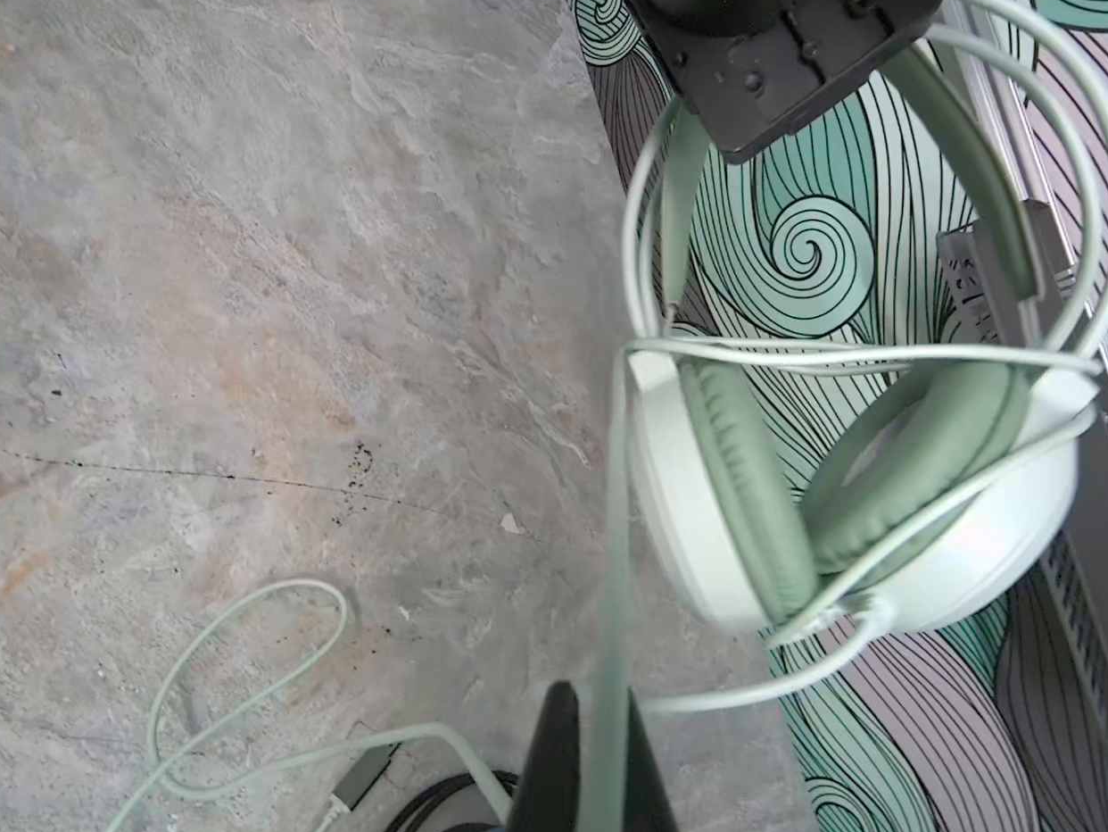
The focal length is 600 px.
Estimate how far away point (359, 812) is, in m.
0.385
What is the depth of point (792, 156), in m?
0.657
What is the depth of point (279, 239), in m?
0.443
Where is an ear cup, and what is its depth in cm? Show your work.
Location: (737, 451)
Endpoints: (717, 496), (782, 471)
Size in pixels = √((782 - 717)² + (496 - 471)²) = 70 px
Actual size ≈ 2.4 cm
Distance from the camera = focal length × actual size / size in pixels = 600 × 2.4 / 70 = 20.6 cm
